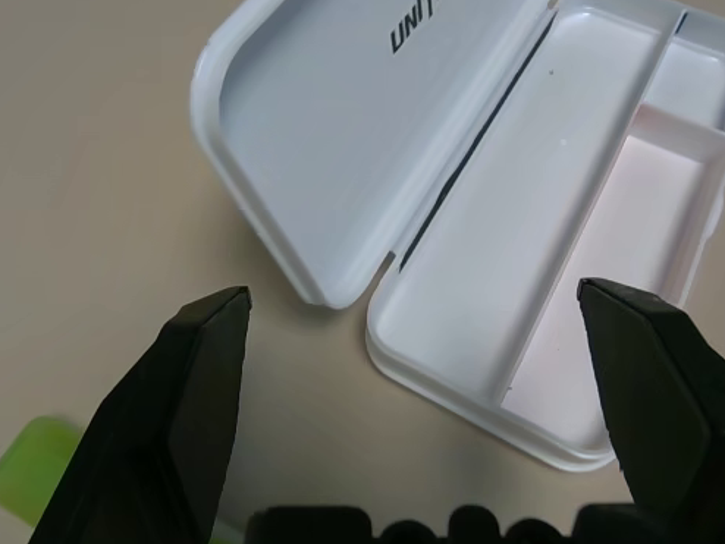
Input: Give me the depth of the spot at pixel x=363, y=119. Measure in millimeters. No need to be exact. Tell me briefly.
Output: About 166 mm from the camera.
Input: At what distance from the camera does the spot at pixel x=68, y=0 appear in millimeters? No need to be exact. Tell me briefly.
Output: It's roughly 255 mm from the lens.
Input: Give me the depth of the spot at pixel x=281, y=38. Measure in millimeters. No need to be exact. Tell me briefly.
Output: 132 mm, roughly.
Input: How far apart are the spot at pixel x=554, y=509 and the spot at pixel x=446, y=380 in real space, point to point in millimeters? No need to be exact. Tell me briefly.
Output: ~46 mm
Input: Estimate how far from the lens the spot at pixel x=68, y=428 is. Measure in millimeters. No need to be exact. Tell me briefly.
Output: Somewhere near 167 mm.
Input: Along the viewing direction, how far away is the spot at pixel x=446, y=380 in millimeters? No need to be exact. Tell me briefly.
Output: Looks like 170 mm.
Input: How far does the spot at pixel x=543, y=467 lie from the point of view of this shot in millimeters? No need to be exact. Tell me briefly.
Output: The depth is 165 mm.
